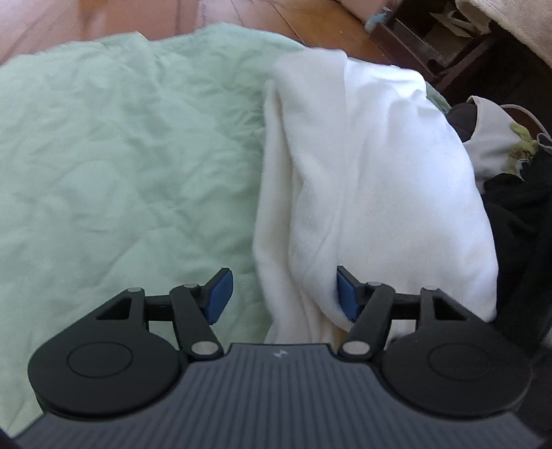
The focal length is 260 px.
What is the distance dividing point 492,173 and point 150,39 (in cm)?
59.0

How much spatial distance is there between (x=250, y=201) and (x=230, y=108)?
10.7 cm

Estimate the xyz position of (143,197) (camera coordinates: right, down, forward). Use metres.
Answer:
(-0.102, -0.021, 0.173)

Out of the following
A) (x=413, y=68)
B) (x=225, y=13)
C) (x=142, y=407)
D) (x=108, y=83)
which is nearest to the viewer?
(x=142, y=407)

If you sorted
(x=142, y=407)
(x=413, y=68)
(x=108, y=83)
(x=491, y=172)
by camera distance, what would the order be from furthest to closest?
(x=413, y=68), (x=491, y=172), (x=108, y=83), (x=142, y=407)

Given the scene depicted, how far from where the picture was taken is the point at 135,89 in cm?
20.1

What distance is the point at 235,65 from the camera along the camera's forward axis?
0.261 m

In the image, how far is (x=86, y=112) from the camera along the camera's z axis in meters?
0.173

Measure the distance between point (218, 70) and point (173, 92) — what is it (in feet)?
0.215

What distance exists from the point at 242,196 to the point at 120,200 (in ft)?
0.318

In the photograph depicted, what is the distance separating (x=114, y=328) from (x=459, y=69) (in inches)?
28.38

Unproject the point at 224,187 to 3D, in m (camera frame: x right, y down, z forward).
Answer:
(-0.045, -0.031, 0.203)

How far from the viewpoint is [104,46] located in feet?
0.681

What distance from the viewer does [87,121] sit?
17.1cm

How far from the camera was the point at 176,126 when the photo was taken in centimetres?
20.5

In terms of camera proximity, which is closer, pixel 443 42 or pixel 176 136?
pixel 176 136

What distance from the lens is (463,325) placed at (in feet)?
0.208

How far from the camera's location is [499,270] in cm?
20.1

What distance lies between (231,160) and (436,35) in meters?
1.033

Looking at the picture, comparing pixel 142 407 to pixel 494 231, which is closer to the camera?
pixel 142 407

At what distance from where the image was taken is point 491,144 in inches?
11.09

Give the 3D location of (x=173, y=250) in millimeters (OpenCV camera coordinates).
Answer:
(-74, 16, 169)
